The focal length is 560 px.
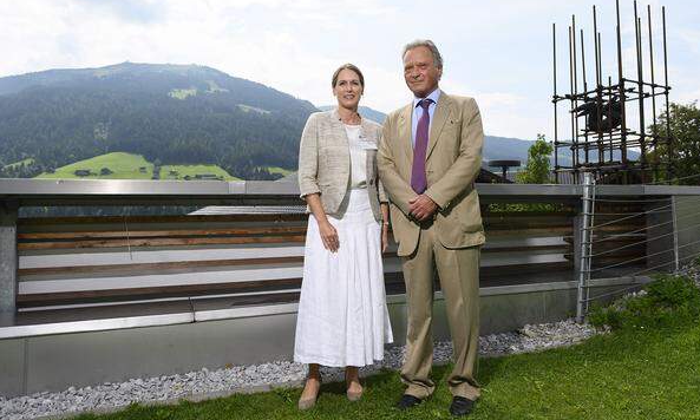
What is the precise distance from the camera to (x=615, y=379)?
3847mm

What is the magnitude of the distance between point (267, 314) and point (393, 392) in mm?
1478

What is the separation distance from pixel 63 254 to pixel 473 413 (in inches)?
150

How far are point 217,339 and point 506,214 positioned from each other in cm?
380

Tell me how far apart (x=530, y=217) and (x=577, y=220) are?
0.63 m

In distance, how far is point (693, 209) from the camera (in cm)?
724

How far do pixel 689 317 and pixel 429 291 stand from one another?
3.29 metres

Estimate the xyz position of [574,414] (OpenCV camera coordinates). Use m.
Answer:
(1.31, 1.20, 3.24)

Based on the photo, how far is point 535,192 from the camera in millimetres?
5865

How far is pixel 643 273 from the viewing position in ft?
22.5

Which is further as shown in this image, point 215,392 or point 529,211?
point 529,211

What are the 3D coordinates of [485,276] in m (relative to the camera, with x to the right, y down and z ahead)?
(1.60, 0.79, 6.55)

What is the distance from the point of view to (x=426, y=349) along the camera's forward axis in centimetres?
345

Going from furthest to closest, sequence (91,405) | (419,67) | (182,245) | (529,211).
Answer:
(529,211) → (182,245) → (91,405) → (419,67)

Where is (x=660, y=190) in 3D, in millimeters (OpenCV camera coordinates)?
(3822, -240, 6804)

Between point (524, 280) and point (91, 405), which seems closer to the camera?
point (91, 405)

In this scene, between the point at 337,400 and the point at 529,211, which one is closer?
the point at 337,400

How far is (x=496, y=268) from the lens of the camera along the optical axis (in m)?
6.68

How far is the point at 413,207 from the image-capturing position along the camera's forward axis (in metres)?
3.21

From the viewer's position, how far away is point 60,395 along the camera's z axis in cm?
408

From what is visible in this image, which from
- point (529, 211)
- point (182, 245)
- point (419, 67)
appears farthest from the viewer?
point (529, 211)

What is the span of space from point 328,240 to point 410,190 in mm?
560

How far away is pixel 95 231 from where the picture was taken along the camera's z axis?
16.8 ft
